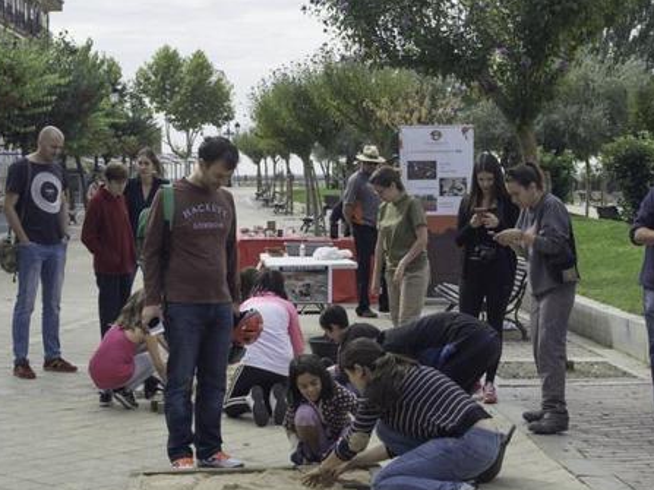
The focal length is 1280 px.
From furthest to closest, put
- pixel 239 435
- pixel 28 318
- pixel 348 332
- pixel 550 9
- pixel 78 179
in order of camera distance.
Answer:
1. pixel 78 179
2. pixel 550 9
3. pixel 28 318
4. pixel 239 435
5. pixel 348 332

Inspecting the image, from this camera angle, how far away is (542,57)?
14.9 metres

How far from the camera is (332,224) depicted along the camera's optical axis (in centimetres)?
1901

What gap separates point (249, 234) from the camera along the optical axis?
55.0ft

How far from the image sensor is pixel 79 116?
4117 cm

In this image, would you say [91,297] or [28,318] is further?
[91,297]

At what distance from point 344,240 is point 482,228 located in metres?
7.01

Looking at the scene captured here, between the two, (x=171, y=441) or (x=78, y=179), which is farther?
(x=78, y=179)

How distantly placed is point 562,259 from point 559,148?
3559 centimetres

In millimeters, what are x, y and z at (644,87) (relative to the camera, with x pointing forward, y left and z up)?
(41259, -10225, 5088)

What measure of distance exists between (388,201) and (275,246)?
537 cm

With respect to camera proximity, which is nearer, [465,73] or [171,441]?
[171,441]

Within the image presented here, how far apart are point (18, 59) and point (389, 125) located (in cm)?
1222

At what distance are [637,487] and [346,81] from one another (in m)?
32.8

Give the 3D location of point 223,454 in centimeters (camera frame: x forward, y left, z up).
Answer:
(690, 56, -113)

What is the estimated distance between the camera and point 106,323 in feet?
33.3

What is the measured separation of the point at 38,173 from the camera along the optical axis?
390 inches

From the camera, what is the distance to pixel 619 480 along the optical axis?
265 inches

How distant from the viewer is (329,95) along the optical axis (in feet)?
129

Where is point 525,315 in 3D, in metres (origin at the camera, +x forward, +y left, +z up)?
(14.49, -2.26, -0.80)

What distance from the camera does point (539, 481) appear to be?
669 centimetres

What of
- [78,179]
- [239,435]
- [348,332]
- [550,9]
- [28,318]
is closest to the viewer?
[348,332]

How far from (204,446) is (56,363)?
12.3 feet
